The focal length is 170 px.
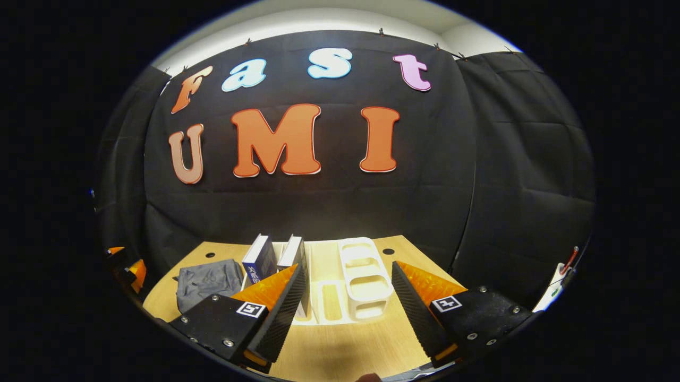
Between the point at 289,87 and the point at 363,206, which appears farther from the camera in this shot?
the point at 363,206

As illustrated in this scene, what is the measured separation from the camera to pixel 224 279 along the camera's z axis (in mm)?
439

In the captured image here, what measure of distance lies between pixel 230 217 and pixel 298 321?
2.022ft

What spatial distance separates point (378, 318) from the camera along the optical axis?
339 mm

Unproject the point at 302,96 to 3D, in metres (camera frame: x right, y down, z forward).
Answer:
(-0.156, -0.456, 0.565)

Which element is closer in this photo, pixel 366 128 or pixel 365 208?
pixel 366 128

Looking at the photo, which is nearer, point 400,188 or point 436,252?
point 400,188

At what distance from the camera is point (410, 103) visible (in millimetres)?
623

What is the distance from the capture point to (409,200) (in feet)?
2.577

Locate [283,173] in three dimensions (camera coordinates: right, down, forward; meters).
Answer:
(-0.233, -0.104, 0.661)

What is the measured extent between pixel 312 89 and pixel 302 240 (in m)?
0.638

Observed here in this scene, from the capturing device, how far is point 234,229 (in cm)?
71.8

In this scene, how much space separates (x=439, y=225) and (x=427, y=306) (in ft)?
3.133

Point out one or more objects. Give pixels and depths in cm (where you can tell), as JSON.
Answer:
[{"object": "bag", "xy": [206, 281]}, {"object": "cable", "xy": [566, 268]}, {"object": "books", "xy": [258, 259], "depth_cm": 32.0}, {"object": "bookshelf", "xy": [360, 281], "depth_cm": 36.1}]

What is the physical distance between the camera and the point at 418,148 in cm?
70.3

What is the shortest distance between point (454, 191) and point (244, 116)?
1109mm

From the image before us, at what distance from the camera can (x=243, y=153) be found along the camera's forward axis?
0.597m

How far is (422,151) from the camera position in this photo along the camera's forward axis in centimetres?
70.8
